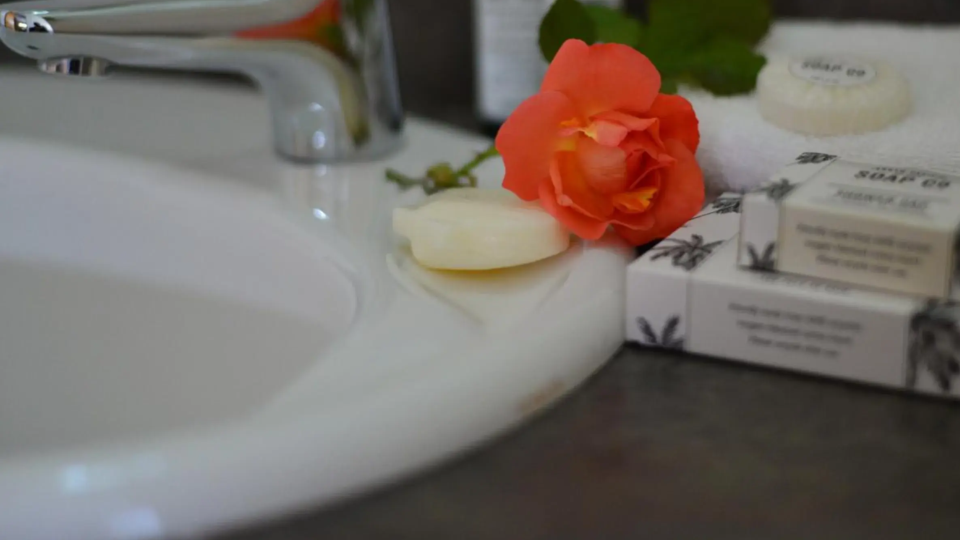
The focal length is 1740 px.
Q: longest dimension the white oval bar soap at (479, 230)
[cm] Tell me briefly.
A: Estimated 6.1 centimeters.
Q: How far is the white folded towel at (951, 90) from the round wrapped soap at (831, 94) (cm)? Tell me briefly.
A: Looks like 6.4 centimeters.
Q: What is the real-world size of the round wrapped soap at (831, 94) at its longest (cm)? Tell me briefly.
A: Roughly 5.7 centimeters at its longest.
